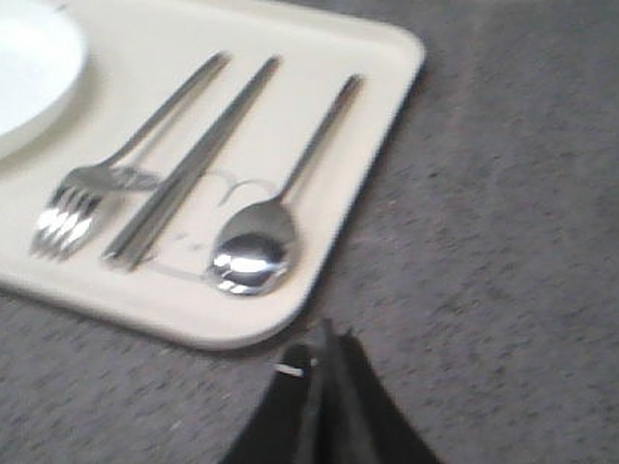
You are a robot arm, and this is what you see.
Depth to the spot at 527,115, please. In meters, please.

0.424 meters.

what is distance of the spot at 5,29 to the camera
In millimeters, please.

463 millimeters.

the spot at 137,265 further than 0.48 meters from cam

No.

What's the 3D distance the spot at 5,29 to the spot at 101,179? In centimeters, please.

18.1 centimeters.

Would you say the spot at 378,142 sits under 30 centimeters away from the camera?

No.

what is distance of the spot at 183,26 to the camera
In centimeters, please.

48.4 centimeters.

